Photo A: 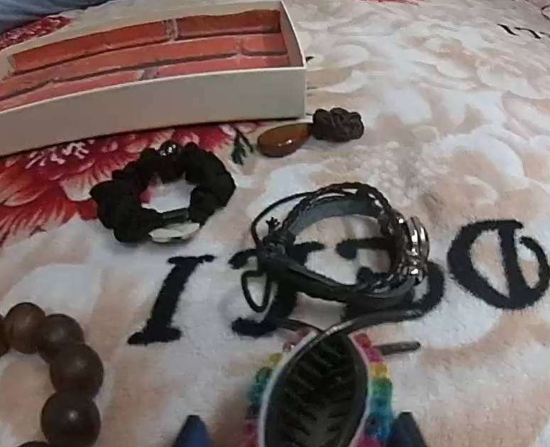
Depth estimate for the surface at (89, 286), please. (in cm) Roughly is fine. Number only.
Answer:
17
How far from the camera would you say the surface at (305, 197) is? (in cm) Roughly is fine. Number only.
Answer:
19
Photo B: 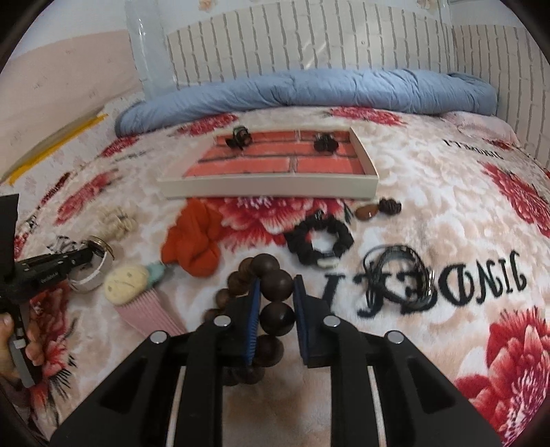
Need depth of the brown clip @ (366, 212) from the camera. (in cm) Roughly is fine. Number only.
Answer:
24
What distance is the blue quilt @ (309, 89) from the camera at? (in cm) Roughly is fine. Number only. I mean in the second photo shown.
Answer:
69
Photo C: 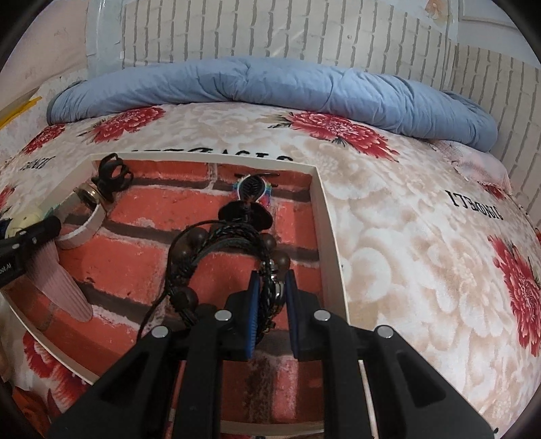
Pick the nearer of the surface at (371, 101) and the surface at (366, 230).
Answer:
surface at (366, 230)
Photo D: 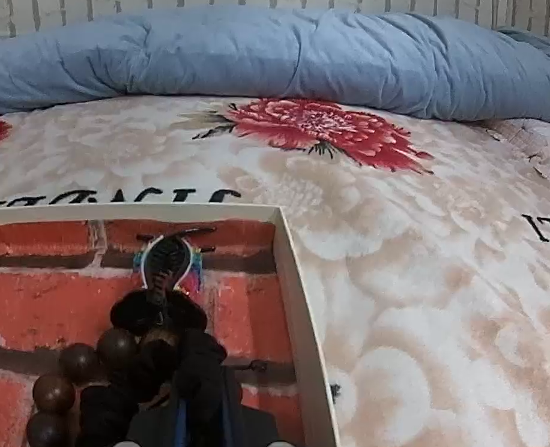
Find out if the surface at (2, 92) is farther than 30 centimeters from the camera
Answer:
Yes.
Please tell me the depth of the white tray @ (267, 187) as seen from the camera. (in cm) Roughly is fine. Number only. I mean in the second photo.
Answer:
28
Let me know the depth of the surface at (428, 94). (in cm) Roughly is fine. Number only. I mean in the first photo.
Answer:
29
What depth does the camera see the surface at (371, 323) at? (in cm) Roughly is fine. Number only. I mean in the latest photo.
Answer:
20
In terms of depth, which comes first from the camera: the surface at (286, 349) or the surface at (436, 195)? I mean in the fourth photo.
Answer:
surface at (286, 349)
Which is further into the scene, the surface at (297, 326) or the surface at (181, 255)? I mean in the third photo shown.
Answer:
surface at (181, 255)
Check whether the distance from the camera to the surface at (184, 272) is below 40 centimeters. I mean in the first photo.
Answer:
Yes.
